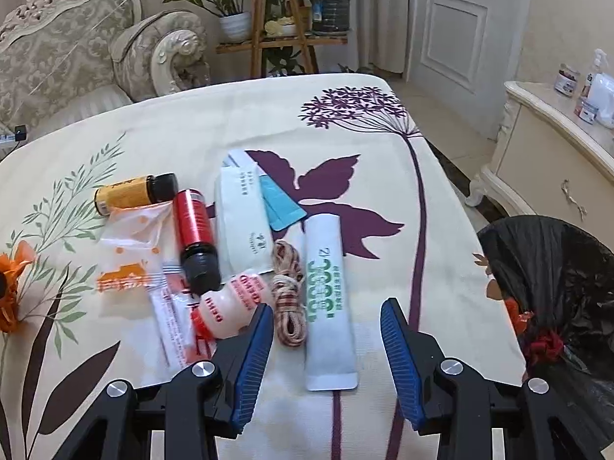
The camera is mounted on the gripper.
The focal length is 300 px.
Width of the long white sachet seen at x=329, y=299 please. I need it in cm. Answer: Roughly 2 centimeters.
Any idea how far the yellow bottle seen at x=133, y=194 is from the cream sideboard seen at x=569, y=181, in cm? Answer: Around 94 centimeters, point to point.
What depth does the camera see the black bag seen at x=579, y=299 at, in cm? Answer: It's 29 centimeters away.
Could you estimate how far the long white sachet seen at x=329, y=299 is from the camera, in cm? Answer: That's 15 centimeters.
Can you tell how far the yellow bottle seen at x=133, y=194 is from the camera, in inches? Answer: Around 8 inches.
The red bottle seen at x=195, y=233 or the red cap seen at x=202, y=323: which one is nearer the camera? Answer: The red cap.
